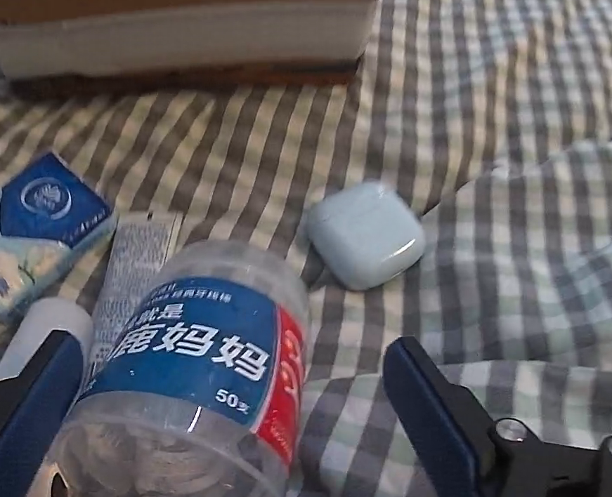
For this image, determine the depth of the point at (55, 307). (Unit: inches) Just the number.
6.0
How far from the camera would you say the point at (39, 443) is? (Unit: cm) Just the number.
7.3
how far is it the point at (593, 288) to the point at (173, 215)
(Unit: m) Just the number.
0.194
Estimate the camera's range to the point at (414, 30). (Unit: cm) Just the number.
27.5
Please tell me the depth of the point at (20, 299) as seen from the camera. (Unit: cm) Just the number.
15.3
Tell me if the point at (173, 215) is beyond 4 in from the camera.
Yes.
